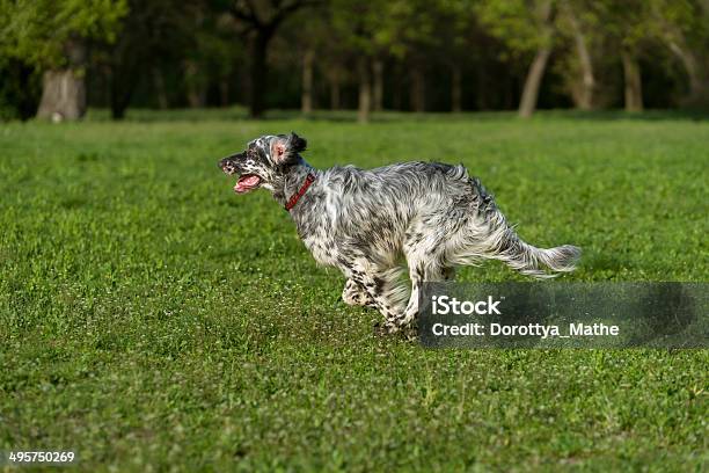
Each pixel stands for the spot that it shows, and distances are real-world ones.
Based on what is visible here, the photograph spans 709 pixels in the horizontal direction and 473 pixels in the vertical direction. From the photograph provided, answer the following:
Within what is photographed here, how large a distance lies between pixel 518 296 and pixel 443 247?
136cm

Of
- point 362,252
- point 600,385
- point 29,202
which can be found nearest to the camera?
point 600,385

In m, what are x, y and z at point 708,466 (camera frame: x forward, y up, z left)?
(6.02, -1.25, -1.93)

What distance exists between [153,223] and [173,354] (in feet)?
22.0

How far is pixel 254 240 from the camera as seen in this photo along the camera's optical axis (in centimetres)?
1387

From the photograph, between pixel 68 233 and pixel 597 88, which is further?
pixel 597 88

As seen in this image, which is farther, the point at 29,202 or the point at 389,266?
the point at 29,202

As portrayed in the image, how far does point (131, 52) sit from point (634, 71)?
3578 cm

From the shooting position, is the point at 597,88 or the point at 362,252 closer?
the point at 362,252

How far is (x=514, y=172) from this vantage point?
22.7 meters

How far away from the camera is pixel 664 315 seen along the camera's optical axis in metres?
9.64

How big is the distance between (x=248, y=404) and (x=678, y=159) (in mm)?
20330

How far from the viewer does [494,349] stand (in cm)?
854

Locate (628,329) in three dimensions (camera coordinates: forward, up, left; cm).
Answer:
(930, -78, -230)

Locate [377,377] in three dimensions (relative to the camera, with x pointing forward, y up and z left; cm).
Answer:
(767, -98, -16)

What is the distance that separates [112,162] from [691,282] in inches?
583

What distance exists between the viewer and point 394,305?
9.15 metres

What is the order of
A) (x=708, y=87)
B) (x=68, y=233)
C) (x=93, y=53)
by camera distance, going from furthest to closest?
(x=708, y=87)
(x=93, y=53)
(x=68, y=233)

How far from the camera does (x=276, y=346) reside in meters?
8.60

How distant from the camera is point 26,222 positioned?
47.1ft

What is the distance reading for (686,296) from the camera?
10.3 m

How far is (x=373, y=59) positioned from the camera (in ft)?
214

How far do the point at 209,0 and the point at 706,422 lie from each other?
42563 mm
